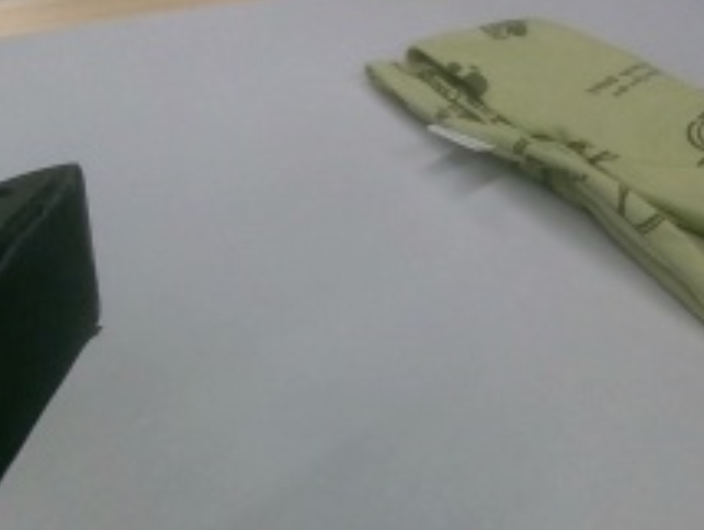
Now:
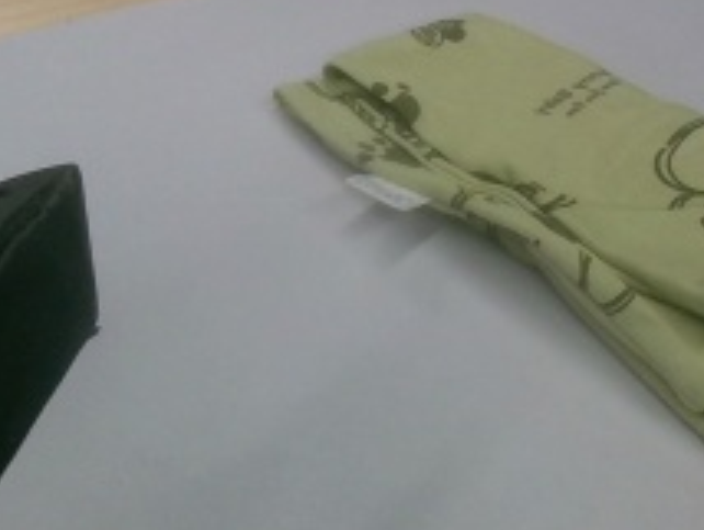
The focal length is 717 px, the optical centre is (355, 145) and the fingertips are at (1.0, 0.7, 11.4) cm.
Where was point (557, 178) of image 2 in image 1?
[602, 140]
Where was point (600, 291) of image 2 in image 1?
[635, 214]
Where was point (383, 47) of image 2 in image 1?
[457, 37]
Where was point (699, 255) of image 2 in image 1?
out of view
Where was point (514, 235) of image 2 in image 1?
[565, 175]
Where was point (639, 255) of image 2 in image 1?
[670, 195]
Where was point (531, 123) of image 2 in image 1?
[582, 99]
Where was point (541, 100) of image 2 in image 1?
[591, 83]
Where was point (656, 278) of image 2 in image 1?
[683, 210]
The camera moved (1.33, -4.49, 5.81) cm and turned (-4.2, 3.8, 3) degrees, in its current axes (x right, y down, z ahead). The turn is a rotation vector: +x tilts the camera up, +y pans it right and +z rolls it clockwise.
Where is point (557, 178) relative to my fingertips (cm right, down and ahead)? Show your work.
Same point in image 1: (602, 140)
Lens distortion: small
With the camera's turn undone = (602, 140) rotated by (4.2, -3.8, -3) degrees = (549, 76)
Parallax in y = 76 - 178 = -102 px
Pixels from centre = 76 - 145 = -69 px
Depth = (focal length × move down - pixels from centre × move ahead) / parallax = (717 × (-4.49) - (-69) × 5.81) / (-102) = (-3219.33 - (-400.89)) / (-102) = -2818.44 / (-102) = 27.6 cm
Right of the camera = (x - centre x) × depth / focal length = (557 - 355) × 27.6 / 717 = 7.8 cm
Down from the camera = (y - centre y) × depth / focal length = (178 - 145) × 27.6 / 717 = 1.3 cm
From the fingertips = (right, down, depth) - fingertips = (7.8, 1.3, 27.6) - (1.0, 0.7, 11.4) = (6.8, 0.6, 16.2) cm
Between the fingers? no
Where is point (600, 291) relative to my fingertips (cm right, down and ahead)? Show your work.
Same point in image 1: (635, 214)
Lens distortion: small
With the camera's turn undone = (635, 214) rotated by (4.2, -3.8, -3) degrees = (582, 147)
Parallax in y = 147 - 291 = -144 px
Pixels from centre = 147 - 145 = 2 px
Depth = (focal length × move down - pixels from centre × move ahead) / parallax = (717 × (-4.49) - 2 × 5.81) / (-144) = (-3219.33 - 11.62) / (-144) = -3230.95 / (-144) = 22.4 cm
Right of the camera = (x - centre x) × depth / focal length = (600 - 355) × 22.4 / 717 = 7.7 cm
Down from the camera = (y - centre y) × depth / focal length = (291 - 145) × 22.4 / 717 = 4.6 cm
From the fingertips = (right, down, depth) - fingertips = (7.7, 4.6, 22.4) - (1.0, 0.7, 11.4) = (6.7, 3.9, 11.0) cm
Between the fingers? no
